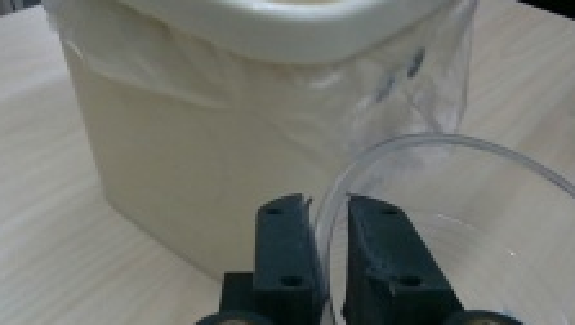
Need the farther of the spot at pixel (137, 114) and the spot at pixel (279, 78) from the camera.
Answer: The spot at pixel (137, 114).
Need the farther of the cream bin @ (253, 52) and the spot at pixel (70, 215) from the camera.
Answer: The spot at pixel (70, 215).
Need the farther of the spot at pixel (501, 16) and the spot at pixel (70, 192) from the camera.
Answer: The spot at pixel (501, 16).
Need the farther of the spot at pixel (305, 76) and the spot at pixel (547, 34) from the camera.
Answer: The spot at pixel (547, 34).
